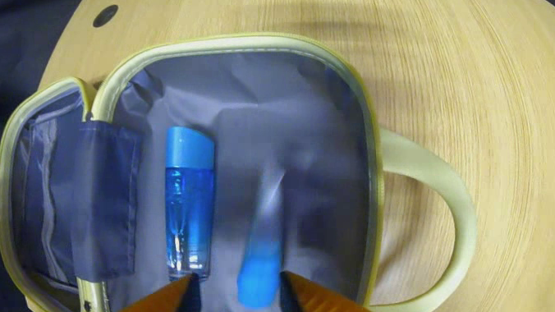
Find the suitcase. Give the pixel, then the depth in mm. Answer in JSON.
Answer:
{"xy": [231, 41], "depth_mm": 171}

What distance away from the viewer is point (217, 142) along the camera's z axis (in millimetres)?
223

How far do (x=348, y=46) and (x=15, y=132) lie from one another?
41.7cm

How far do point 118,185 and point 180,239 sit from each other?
74 millimetres

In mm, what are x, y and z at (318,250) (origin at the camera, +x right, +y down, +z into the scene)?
(33, 80, 186)

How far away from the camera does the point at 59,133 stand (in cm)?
23.1

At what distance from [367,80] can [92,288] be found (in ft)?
1.04

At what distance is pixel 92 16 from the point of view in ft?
1.07

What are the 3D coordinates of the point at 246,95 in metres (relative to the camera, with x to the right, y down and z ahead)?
(-0.025, -0.058, 0.217)

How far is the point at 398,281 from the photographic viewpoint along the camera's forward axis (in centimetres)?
19.2

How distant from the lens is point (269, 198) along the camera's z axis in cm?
20.0

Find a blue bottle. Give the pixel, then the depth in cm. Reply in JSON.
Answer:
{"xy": [189, 201], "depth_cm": 19.6}

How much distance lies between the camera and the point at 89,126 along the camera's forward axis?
174 mm

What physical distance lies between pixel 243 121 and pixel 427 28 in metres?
0.23

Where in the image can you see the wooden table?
(487, 66)

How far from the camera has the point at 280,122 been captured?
0.695 feet

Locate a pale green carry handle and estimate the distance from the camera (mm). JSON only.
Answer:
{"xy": [444, 189], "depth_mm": 152}

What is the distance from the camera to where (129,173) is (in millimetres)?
204

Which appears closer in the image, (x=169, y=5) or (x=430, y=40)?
(x=430, y=40)

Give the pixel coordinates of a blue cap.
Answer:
(260,283)

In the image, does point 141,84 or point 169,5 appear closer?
point 141,84

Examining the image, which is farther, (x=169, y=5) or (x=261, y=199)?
(x=169, y=5)
